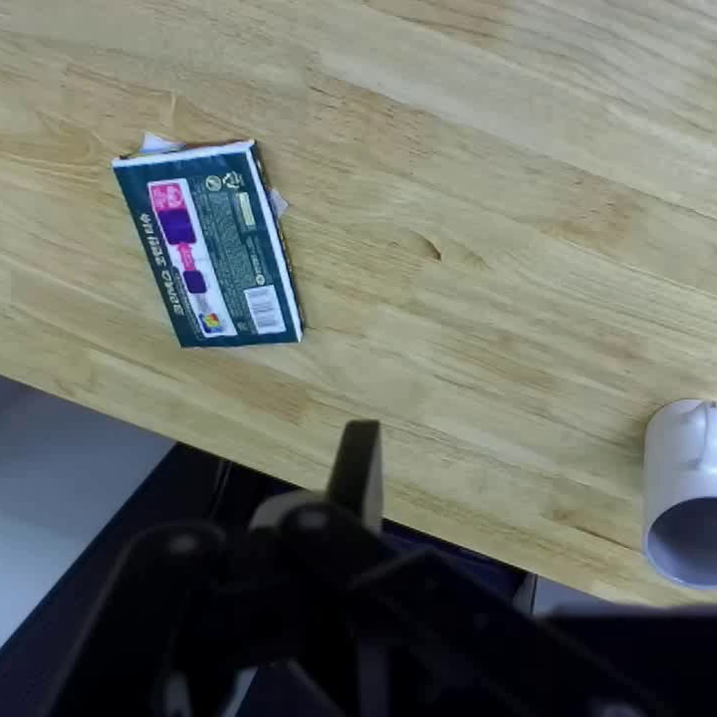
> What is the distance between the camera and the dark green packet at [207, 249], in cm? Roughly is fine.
roughly 56 centimetres
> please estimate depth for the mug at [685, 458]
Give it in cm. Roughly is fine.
roughly 51 centimetres
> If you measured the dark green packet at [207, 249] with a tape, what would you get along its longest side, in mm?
roughly 163 millimetres
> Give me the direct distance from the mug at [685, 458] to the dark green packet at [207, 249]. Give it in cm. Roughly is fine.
roughly 39 centimetres
